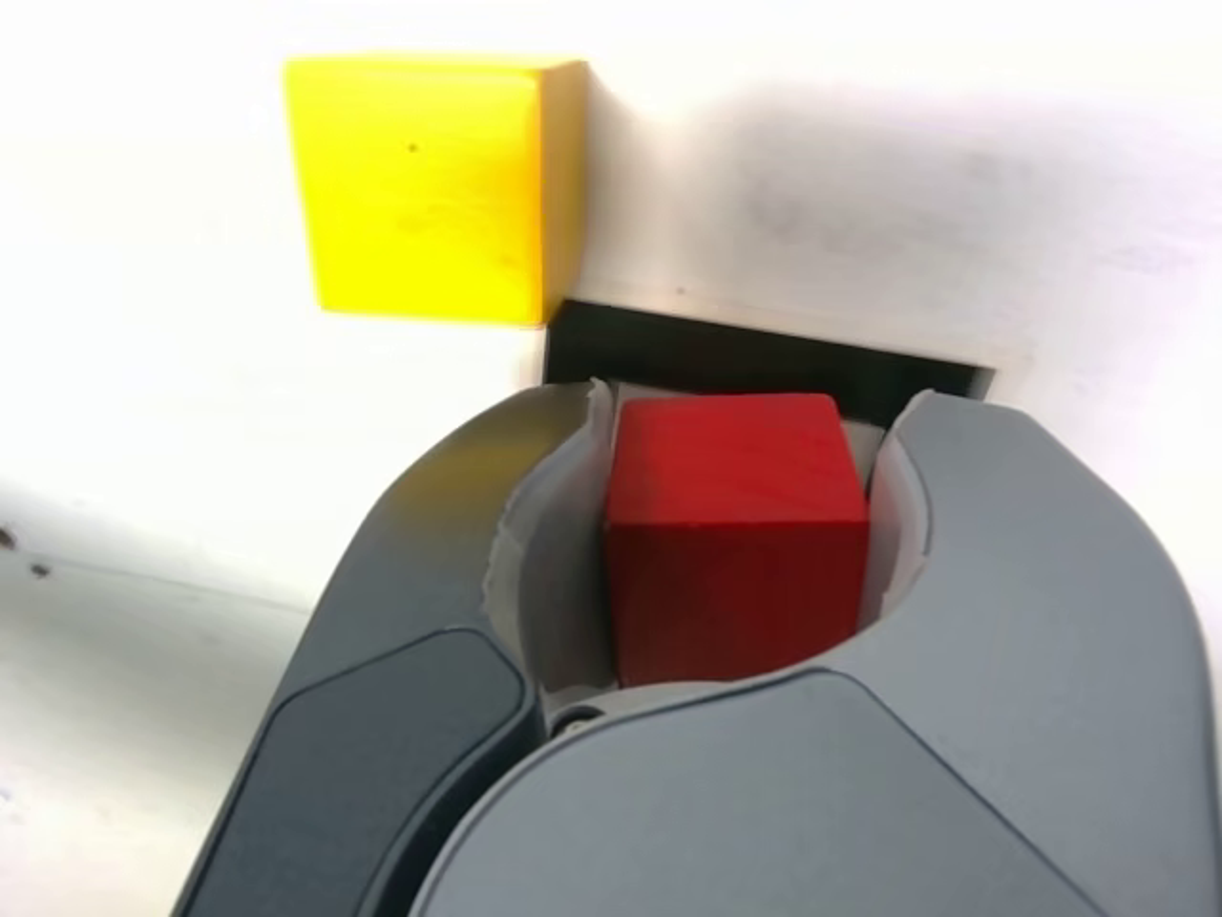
The yellow cube is how far from the camera (centimeters)? Leave out the unit.
Answer:
11.3
How wide should I open the fingers to get around the yellow cube (centimeters)? Leave out the unit.
Answer:
5.0
